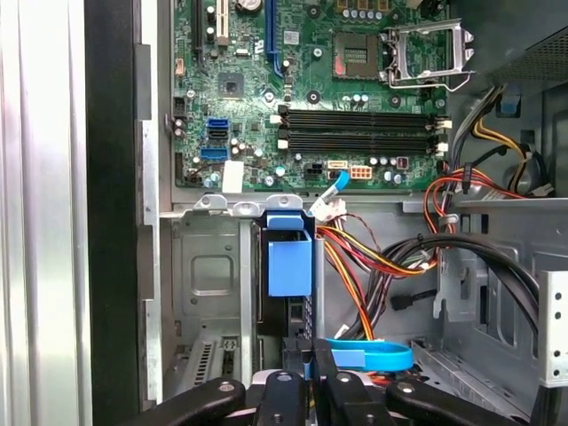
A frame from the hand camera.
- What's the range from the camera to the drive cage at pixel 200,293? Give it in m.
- 0.313 m
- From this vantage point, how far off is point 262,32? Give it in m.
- 0.300 m
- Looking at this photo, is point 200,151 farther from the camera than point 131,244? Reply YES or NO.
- YES
